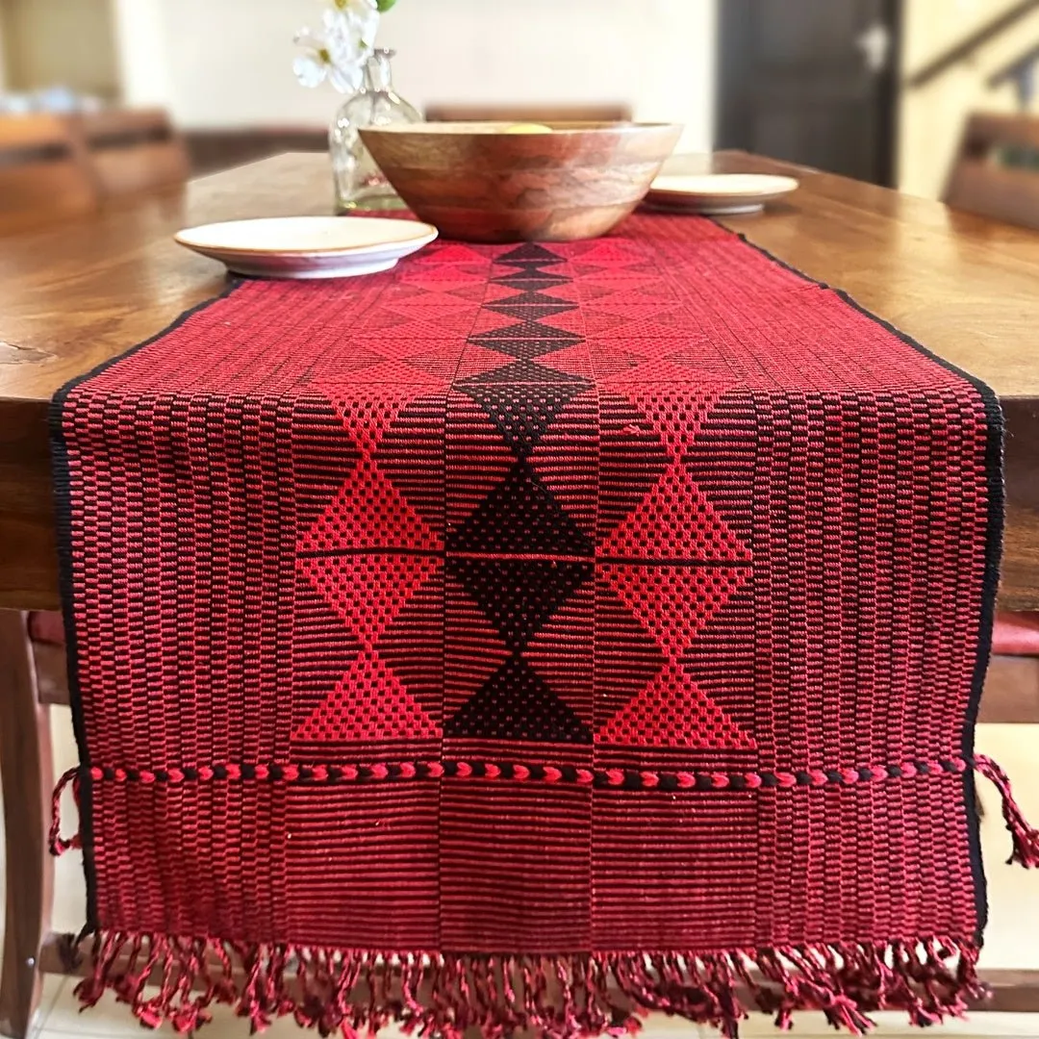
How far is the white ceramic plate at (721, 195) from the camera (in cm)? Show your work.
Edges: (649, 189), (797, 189)
Real size ≈ 16.9 cm
Size in the image = 797 − 649 = 148 px
Focal length ≈ 1080 px
Depth = focal length × real size / size in the image = 1080 × 16.9 / 148 = 123.3 cm
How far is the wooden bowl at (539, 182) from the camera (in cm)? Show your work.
Edges: (360, 138), (680, 134)
Real size ≈ 28.5 cm
Size in the image = √((680 − 360)² + (138 − 134)²) = 320 px
Depth = focal length × real size / size in the image = 1080 × 28.5 / 320 = 96.2 cm
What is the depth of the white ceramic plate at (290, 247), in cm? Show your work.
Edges: (174, 238), (436, 238)
Real size ≈ 20.8 cm
Size in the image = 436 − 174 = 262 px
Depth = focal length × real size / size in the image = 1080 × 20.8 / 262 = 85.7 cm
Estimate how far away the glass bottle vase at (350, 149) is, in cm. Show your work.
Edges: (387, 48), (354, 210)
Real size ≈ 19.1 cm
Size in the image = √((387 − 354)² + (210 − 48)²) = 165 px
Depth = focal length × real size / size in the image = 1080 × 19.1 / 165 = 125.0 cm
